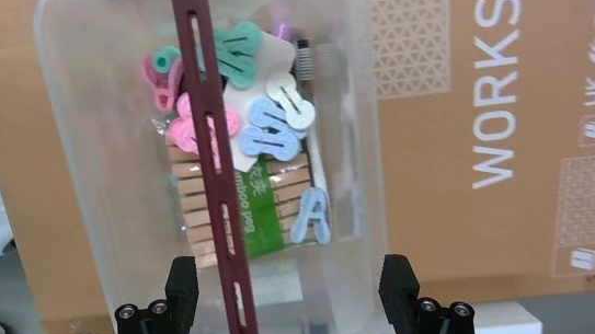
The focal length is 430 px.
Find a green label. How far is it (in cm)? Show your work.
Location: (263, 232)
Endpoints: (249, 171), (267, 253)
Apparent size = sqrt((267 - 249)**2 + (253 - 171)**2) = 84 px
True size ~ 8.2 cm
Distance from the camera = focal length * true size / apparent size = 430 * 8.2 / 84 = 42.0 cm
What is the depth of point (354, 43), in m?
0.239
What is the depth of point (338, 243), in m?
0.432
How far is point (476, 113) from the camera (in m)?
0.395
